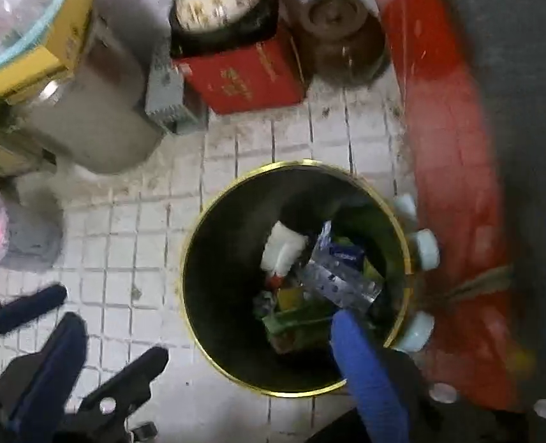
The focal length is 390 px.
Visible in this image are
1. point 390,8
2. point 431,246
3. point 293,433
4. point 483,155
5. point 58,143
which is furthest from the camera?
point 58,143

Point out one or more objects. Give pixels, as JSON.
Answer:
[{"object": "blister pack", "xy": [337, 280]}]

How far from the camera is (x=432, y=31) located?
326 millimetres

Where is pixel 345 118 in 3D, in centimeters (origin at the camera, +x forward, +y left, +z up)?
(89.9, -17.5, 24.1)

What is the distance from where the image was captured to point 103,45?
770mm

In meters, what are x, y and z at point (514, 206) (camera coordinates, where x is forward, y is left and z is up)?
(0.116, -0.083, 0.005)

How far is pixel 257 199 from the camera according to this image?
43.1 centimetres

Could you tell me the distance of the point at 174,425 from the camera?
788 millimetres

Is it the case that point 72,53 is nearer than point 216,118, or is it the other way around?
point 72,53

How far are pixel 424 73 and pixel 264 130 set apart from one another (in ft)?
1.83

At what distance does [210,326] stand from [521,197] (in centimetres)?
32.8

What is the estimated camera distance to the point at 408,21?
1.451 ft

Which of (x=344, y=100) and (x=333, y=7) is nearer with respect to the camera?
(x=333, y=7)

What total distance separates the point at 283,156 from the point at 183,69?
12.01 inches

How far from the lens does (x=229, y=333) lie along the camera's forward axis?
1.368 feet

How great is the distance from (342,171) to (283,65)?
0.51 metres

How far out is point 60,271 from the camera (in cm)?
101.2

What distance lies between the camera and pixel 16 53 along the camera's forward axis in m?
0.59
